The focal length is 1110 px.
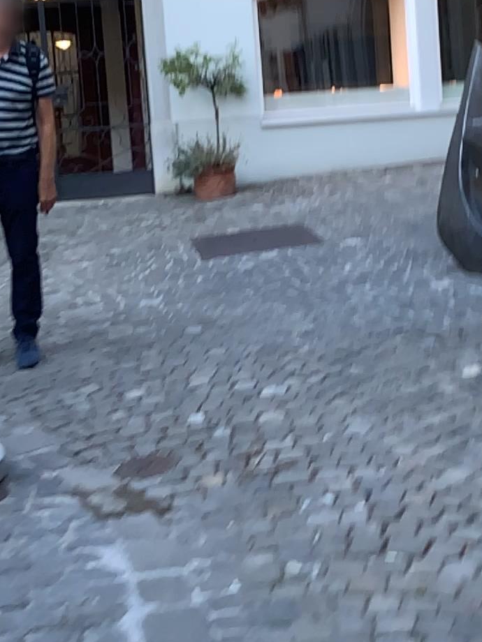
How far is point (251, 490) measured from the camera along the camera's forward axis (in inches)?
138

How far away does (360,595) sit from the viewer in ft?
9.04

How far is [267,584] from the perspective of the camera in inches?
114

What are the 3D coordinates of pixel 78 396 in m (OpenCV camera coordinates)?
(-0.67, 0.30, 4.71)

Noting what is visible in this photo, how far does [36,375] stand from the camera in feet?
16.6

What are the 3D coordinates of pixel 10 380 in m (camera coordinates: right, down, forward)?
(-1.00, 0.25, 5.01)

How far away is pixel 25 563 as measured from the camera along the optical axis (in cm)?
314

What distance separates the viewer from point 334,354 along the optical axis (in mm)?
4721

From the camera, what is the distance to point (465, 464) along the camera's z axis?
3.42 metres

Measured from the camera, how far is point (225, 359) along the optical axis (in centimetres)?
491

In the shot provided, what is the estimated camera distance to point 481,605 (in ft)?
8.61
